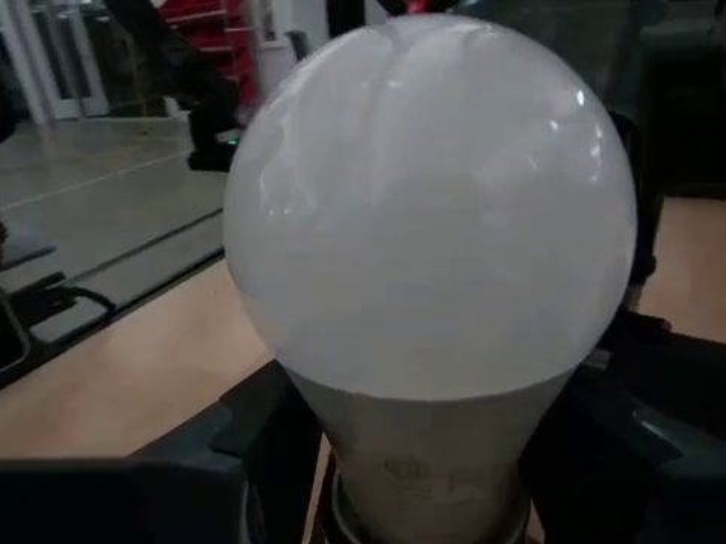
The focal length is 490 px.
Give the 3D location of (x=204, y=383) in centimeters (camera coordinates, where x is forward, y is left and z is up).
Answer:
(25.3, 8.1, -5.7)

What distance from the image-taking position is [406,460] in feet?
0.23

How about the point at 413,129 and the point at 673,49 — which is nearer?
the point at 413,129

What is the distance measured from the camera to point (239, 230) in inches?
2.58

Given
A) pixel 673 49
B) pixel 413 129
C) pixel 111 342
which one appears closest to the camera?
pixel 413 129

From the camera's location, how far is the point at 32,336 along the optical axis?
27.7cm

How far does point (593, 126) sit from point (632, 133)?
4.5 centimetres

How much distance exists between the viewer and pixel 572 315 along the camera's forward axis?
0.06 meters

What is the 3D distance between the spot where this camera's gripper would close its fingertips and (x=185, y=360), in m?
0.20

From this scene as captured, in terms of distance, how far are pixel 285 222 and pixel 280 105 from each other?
0.02m

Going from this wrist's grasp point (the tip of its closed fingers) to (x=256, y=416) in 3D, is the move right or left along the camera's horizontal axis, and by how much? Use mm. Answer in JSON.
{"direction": "left", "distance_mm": 27}

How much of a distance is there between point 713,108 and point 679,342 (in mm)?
64

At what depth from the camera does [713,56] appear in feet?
0.31

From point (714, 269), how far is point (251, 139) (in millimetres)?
349

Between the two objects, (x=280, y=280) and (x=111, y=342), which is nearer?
(x=280, y=280)

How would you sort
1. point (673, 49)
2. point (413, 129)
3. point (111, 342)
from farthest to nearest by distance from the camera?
point (111, 342) > point (673, 49) > point (413, 129)

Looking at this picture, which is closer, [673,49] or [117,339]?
[673,49]

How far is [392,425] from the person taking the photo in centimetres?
6.5

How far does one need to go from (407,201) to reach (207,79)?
64.2cm

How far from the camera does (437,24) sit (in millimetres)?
64

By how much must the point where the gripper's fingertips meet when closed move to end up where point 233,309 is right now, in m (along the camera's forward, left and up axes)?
(0.212, 0.095, -0.004)

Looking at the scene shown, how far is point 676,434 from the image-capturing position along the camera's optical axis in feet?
0.21

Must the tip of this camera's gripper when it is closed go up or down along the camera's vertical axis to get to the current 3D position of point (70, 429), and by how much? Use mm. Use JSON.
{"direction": "down", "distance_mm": 54}

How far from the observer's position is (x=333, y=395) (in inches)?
2.56

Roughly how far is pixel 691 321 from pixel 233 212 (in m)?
0.28

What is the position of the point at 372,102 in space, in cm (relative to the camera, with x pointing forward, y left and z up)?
(6.0, -0.1, 2.1)

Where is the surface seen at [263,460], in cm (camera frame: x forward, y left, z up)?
(6.5, 1.3, -2.5)
